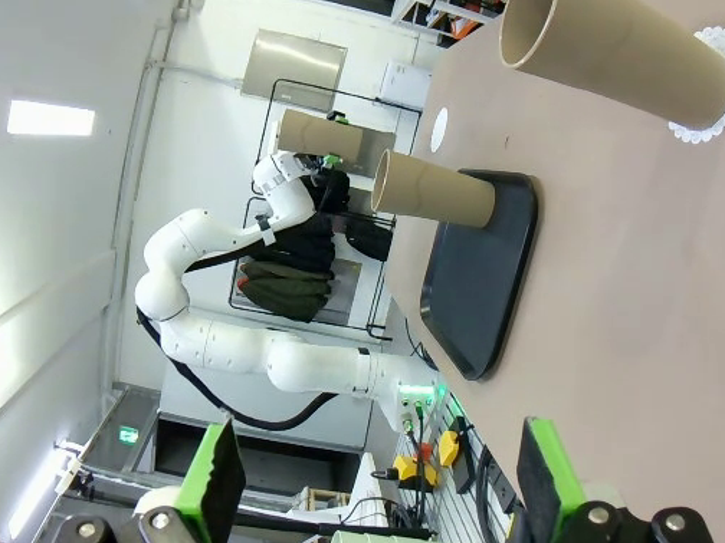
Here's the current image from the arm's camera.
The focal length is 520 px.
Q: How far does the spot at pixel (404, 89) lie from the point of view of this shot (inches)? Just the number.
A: 163.9
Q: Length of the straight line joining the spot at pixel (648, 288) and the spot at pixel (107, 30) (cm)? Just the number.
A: 353.8
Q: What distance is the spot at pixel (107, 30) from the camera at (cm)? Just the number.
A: 288.8
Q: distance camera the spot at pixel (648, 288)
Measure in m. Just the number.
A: 0.361
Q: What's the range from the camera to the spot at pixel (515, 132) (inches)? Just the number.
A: 26.4
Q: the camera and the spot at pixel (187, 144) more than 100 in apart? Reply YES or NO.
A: YES.
